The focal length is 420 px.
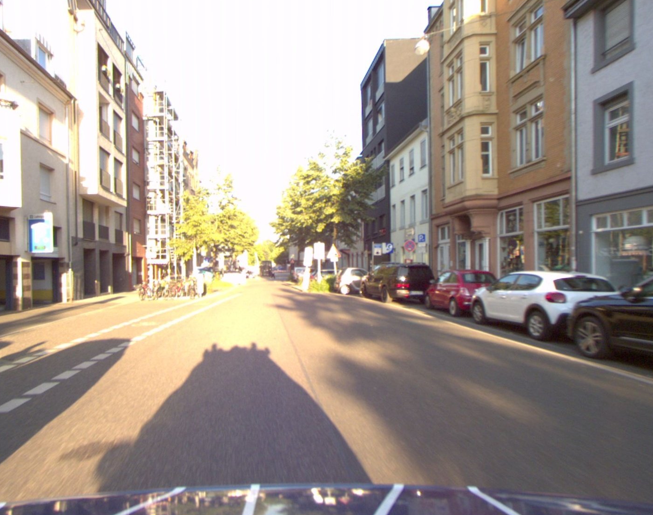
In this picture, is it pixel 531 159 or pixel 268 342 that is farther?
pixel 531 159

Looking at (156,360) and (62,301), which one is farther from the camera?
(62,301)

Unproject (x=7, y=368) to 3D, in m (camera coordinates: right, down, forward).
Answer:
(-6.13, 2.13, 7.15)

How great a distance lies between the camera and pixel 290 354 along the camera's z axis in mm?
8020

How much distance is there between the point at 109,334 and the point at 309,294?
15034 mm

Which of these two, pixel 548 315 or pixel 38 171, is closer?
pixel 548 315

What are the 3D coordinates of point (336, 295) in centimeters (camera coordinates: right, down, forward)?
(33, 218, 2422)

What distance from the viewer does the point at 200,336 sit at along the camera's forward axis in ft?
33.9

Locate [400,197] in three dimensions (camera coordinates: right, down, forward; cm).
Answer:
(512, -443, 3307)

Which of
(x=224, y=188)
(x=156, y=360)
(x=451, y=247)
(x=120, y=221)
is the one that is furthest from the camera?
(x=224, y=188)

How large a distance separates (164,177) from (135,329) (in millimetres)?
27631

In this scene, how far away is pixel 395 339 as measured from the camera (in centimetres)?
994

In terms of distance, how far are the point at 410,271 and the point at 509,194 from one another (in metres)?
4.92

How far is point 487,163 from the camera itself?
21808 millimetres

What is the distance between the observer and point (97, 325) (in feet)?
41.5

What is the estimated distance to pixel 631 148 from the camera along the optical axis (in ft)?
43.4

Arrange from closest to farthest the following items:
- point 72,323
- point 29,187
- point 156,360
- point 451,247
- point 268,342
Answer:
point 156,360, point 268,342, point 72,323, point 29,187, point 451,247

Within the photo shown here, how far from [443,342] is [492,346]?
95 cm

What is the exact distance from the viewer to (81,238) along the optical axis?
21.1 metres

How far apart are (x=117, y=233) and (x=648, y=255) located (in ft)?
87.8

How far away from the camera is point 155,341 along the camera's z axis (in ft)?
31.3

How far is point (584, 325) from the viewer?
26.6 feet

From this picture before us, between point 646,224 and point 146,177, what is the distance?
105 ft
